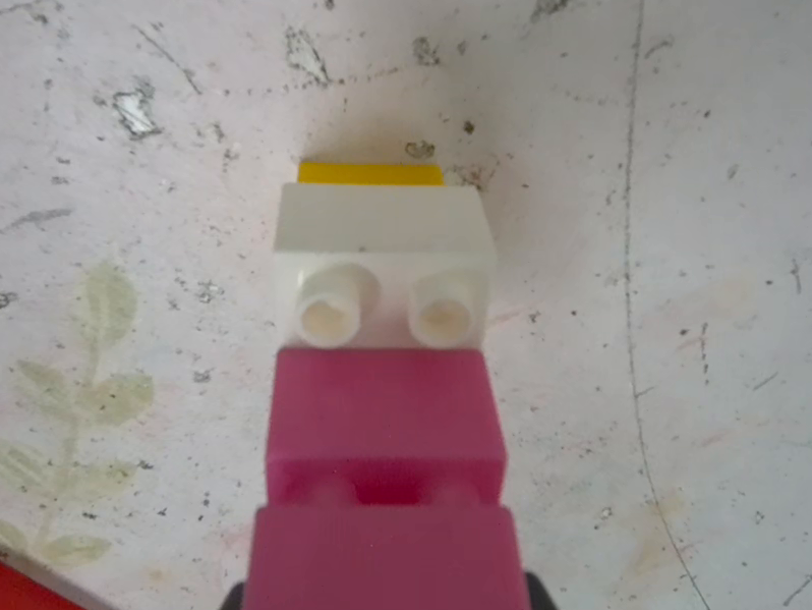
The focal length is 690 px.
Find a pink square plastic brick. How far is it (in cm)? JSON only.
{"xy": [386, 431], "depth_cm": 9.1}
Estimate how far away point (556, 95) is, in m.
0.146
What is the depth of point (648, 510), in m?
0.217
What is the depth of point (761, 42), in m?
0.142
